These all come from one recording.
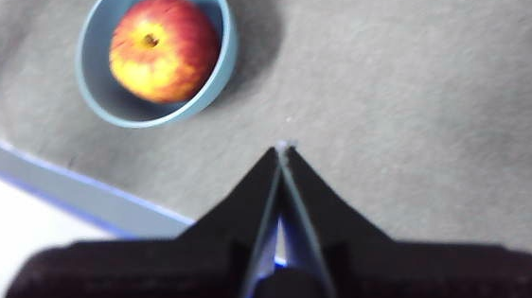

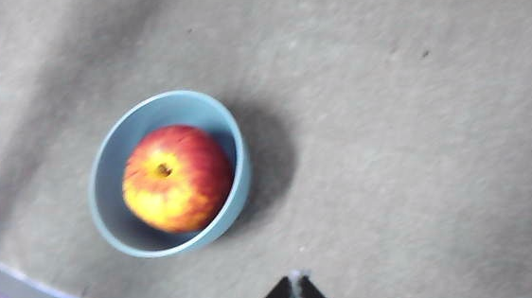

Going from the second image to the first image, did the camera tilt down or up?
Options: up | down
down
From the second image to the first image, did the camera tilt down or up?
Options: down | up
down
